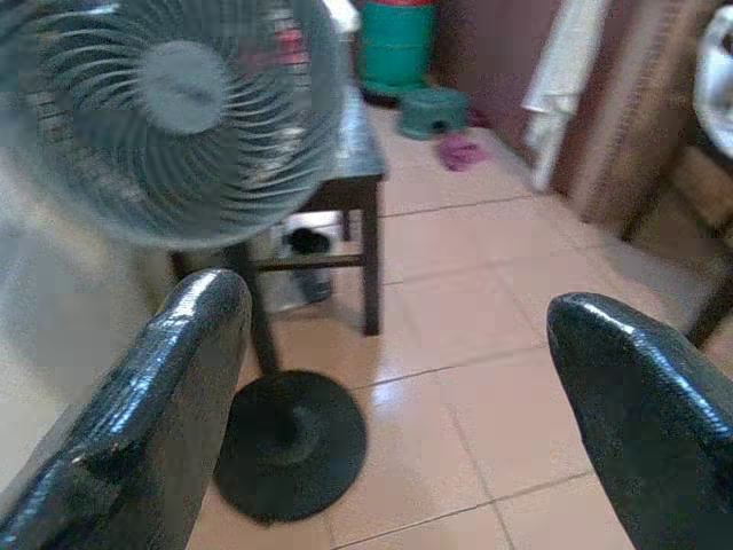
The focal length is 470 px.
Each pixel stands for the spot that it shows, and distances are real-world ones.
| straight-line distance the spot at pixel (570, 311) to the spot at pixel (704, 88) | 1.06 m |
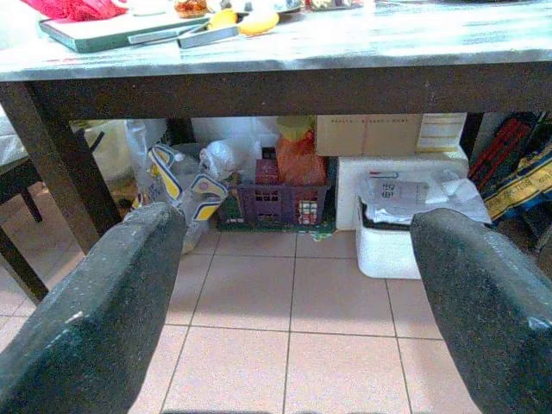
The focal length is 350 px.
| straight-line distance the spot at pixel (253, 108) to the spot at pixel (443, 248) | 0.47 m |
